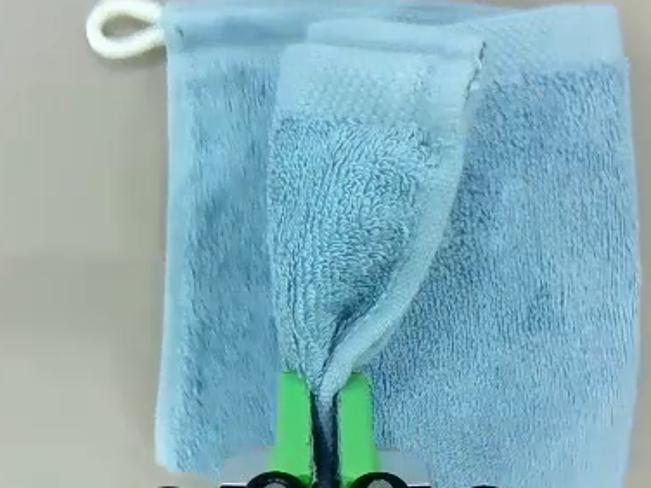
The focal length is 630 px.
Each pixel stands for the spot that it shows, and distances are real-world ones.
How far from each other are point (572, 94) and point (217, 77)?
0.110 meters

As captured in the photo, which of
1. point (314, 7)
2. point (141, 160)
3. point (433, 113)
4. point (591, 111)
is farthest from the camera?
point (141, 160)

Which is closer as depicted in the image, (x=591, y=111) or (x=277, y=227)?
(x=277, y=227)

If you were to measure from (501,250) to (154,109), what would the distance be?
12.7 cm

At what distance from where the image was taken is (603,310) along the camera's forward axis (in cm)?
18.1

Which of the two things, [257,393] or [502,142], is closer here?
[502,142]

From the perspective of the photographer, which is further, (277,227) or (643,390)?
(643,390)

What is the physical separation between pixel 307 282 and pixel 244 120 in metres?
0.071

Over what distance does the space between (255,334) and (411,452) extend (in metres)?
0.061

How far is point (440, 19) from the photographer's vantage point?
0.184 m

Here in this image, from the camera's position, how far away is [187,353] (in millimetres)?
203

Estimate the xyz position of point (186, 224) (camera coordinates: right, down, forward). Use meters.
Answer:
(-0.044, -0.006, 0.196)

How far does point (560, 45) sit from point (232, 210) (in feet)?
0.369

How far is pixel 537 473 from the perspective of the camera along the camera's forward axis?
0.600 ft

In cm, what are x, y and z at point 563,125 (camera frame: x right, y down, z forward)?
(7.1, -3.5, 17.5)

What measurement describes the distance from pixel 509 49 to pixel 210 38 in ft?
0.309

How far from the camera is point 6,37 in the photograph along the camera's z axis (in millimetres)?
212

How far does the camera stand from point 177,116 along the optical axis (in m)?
0.194

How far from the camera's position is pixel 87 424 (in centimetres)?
22.7

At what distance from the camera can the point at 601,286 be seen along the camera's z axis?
0.180m

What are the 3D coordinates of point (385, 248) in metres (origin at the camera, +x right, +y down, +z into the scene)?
(0.014, 0.001, 0.141)

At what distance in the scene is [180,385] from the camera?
0.205m

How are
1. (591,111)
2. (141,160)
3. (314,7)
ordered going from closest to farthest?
(591,111) < (314,7) < (141,160)
